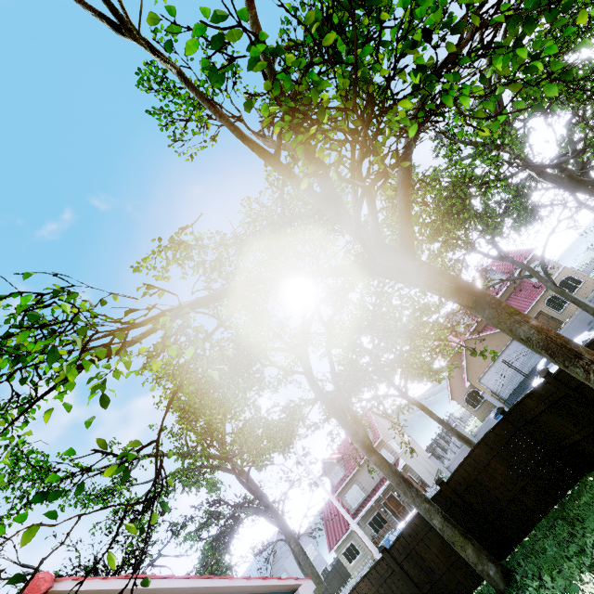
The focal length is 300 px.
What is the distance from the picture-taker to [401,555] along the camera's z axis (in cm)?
1068

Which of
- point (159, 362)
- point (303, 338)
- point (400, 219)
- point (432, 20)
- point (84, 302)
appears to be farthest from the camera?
point (303, 338)

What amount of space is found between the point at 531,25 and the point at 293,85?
6.92 ft

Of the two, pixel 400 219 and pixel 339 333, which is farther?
pixel 339 333

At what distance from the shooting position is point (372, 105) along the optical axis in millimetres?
2914

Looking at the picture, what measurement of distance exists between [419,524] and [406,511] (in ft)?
67.2

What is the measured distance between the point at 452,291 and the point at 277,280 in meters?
3.10

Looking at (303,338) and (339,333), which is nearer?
(303,338)

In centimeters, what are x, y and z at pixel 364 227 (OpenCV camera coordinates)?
(146, -150, 644)

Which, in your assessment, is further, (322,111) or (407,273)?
(407,273)

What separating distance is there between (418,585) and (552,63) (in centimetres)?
1440

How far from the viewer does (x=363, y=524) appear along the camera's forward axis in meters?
30.0

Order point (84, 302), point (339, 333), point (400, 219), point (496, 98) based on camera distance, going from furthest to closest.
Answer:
point (339, 333)
point (400, 219)
point (84, 302)
point (496, 98)

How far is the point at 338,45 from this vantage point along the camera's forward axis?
11.1 feet

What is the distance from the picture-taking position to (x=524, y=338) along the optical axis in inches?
183

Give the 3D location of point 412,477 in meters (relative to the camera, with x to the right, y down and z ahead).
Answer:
(11.14, 17.40, 28.62)

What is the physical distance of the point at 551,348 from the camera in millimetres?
4379

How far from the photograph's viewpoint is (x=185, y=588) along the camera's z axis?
646cm

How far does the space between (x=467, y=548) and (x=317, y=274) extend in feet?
31.7

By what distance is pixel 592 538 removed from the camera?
6.59 metres

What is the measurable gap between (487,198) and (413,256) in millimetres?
3285

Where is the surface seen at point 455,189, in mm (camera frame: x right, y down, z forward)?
(6681, -4526, 12539)

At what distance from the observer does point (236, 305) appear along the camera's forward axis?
16.6ft
